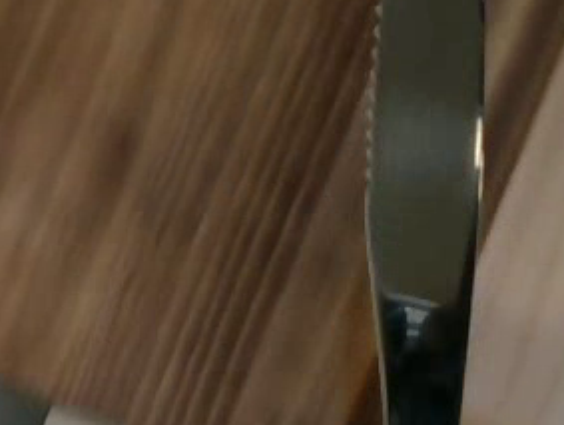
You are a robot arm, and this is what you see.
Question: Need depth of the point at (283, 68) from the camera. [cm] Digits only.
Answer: 40

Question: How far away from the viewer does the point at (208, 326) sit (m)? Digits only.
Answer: 0.38

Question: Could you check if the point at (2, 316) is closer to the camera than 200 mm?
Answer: nope

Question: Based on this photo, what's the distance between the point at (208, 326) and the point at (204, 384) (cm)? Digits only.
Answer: 2

